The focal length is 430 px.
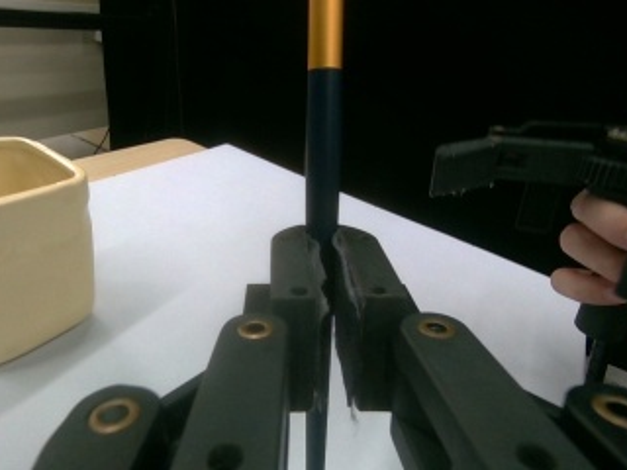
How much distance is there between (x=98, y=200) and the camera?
1.391ft

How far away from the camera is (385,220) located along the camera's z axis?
529 mm

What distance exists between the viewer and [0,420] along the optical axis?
0.701 ft

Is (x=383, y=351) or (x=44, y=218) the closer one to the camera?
(x=383, y=351)

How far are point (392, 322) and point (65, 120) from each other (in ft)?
5.953

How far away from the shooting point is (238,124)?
4.208 feet

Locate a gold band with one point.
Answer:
[326,36]

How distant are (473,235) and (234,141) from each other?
0.757 meters

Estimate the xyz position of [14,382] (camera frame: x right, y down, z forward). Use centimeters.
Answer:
(-17.4, 8.6, 23.3)

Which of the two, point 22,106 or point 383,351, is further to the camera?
point 22,106

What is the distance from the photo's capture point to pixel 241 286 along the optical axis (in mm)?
356

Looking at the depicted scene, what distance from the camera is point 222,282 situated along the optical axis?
1.169 ft

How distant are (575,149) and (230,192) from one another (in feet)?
1.218

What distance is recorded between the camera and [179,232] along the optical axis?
0.408m

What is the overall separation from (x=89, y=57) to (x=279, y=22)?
895 mm

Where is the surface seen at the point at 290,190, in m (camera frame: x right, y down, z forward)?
(-0.030, -0.057, 0.548)

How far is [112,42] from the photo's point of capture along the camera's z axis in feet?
3.888

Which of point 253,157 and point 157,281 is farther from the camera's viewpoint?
point 253,157
